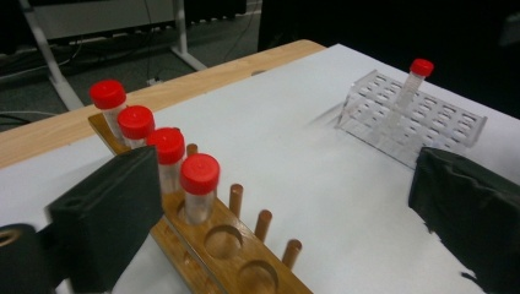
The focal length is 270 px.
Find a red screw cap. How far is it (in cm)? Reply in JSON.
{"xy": [136, 121], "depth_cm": 16.1}
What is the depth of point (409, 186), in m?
0.329
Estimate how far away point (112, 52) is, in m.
1.779
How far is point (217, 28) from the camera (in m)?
2.286
